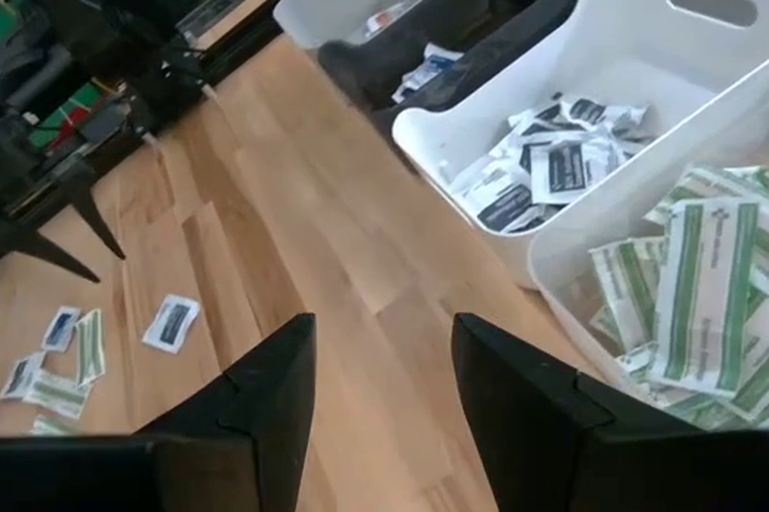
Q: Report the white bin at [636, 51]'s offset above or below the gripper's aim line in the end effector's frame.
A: Up: 2.8 in
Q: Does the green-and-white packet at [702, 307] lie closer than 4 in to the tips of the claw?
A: No
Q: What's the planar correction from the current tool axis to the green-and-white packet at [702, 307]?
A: Right: 5.9 in, then down: 1.7 in
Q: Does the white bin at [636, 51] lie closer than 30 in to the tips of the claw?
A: Yes
